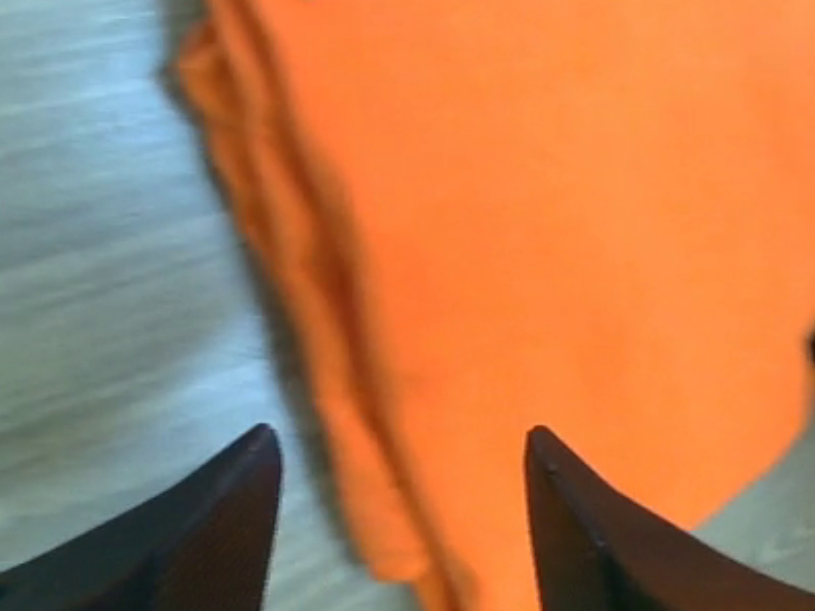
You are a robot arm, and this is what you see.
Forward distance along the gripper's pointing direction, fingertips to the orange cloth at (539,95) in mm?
93 millimeters
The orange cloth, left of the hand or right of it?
Right
